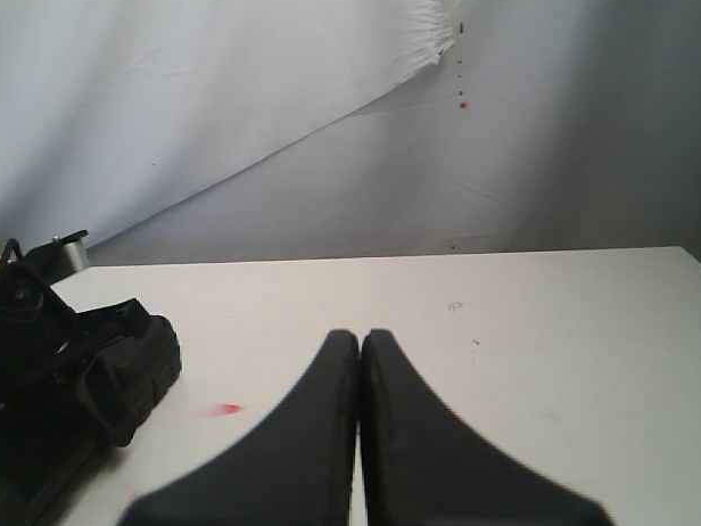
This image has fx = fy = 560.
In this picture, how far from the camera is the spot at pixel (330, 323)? The camera is 57 centimetres from the spot at pixel (330, 323).
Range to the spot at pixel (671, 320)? That's 54 centimetres.
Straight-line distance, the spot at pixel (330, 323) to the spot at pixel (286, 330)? That's roughly 4 centimetres.
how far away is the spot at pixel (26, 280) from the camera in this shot The spot at pixel (26, 280) sits about 35 centimetres away.
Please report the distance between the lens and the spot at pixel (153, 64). I'd say 85 centimetres.
